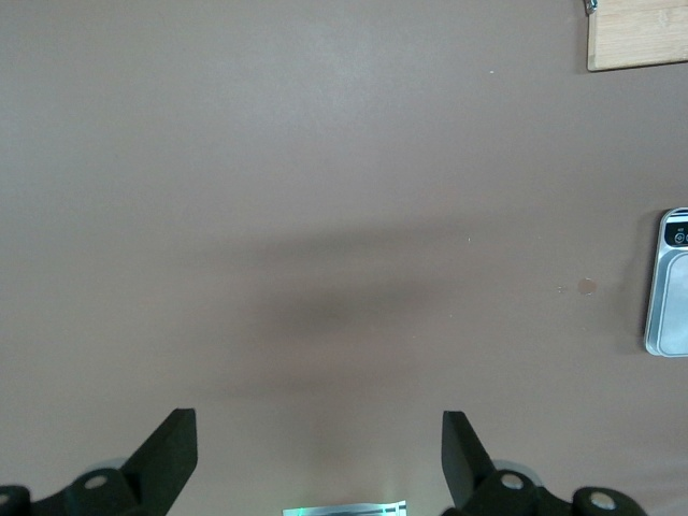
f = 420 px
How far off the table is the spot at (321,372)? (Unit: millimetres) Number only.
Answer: 0
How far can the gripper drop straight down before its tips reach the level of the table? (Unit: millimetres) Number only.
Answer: 382
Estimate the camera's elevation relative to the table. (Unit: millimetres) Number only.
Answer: 524
